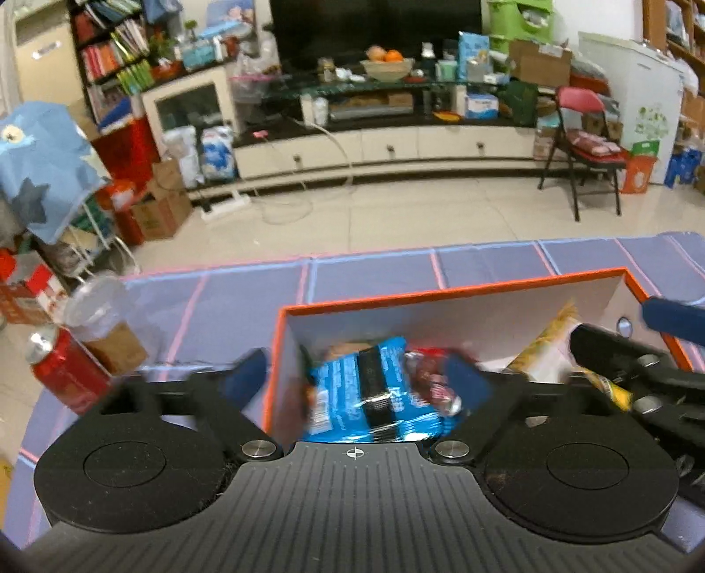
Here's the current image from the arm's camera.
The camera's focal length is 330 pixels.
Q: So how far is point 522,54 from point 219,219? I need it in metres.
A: 1.591
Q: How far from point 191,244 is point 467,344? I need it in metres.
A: 1.274
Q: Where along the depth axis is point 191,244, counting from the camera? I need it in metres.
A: 1.238
